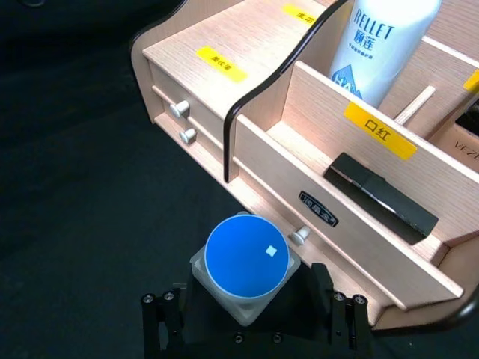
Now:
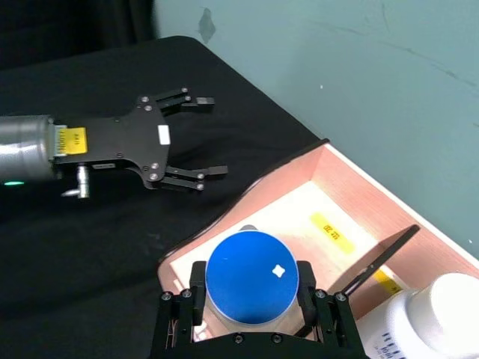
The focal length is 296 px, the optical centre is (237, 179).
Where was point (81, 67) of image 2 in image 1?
out of view
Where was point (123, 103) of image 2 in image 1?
out of view
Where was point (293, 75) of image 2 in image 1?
out of view
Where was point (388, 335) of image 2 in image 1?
[359, 11]
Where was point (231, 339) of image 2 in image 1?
on the gripper
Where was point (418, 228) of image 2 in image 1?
out of view
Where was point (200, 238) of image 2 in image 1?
[169, 22]
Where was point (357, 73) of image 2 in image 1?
out of view
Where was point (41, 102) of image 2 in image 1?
out of view
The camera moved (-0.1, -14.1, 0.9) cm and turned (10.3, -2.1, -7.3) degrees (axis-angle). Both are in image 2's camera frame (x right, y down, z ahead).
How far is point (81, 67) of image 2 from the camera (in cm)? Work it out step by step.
Same point in image 1: out of view, so can't triangulate
Estimated depth ≈ 58.7 cm
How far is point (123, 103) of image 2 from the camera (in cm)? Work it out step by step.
Same point in image 1: out of view, so can't triangulate
Estimated depth ≈ 52.3 cm
